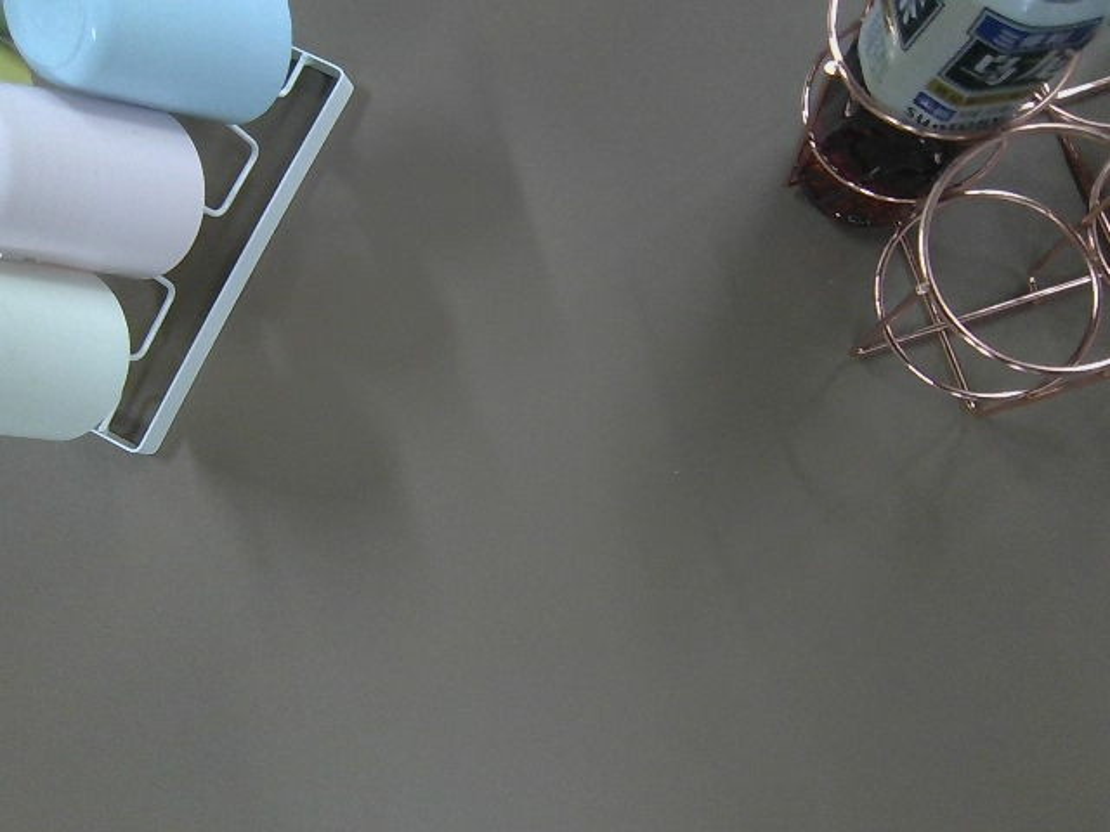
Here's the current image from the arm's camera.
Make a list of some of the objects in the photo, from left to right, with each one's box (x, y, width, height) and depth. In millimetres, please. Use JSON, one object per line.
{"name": "white cup", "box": [0, 262, 130, 178], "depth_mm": 324}
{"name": "white cup", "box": [0, 83, 205, 194], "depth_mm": 309}
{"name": "light blue cup", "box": [3, 0, 288, 123], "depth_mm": 329}
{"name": "white metal cup rack", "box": [94, 49, 260, 405], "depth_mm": 428}
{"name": "copper wire rack", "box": [791, 0, 319, 414], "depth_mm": 381}
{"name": "glass bottle", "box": [794, 0, 316, 225], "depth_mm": 251}

